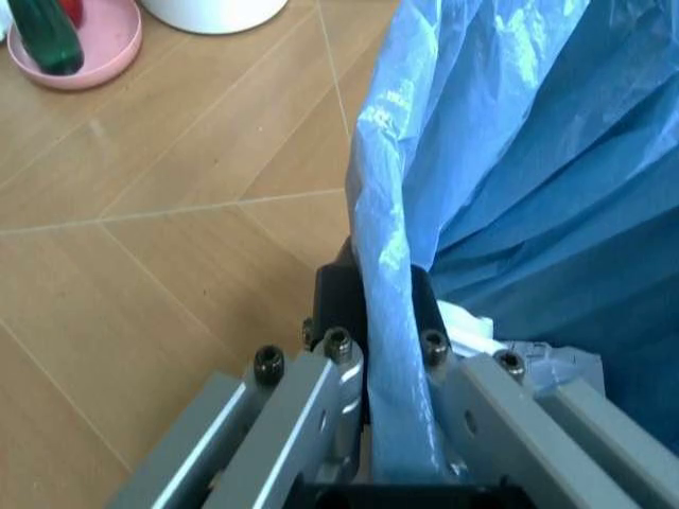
In the actual world, the point at [128, 65] is how far from the point at [206, 132] (millimeters)? Just the number.
189

How far away does the point at [297, 100] sit from the point where this was shot (millimeters)? Just the number.
641

Camera-to-point at [117, 400] range (millimeters)? Just the number.
407

Say how far the point at [174, 407] is from the point at [120, 147]. Use millimeters. Just the number.
343

From where this photo was taken, how far away is the point at [128, 65] (millimeters)? Just the number.
619

Give the 3D distance separating the point at [247, 321] and the point at [297, 100]. Use millimeters. Just the number.
341

From where the camera stands, is the point at [120, 147] or the point at [174, 407] closer?
point at [174, 407]

Could you check if the point at [247, 321] is closer to the camera than 960 millimeters?
Yes

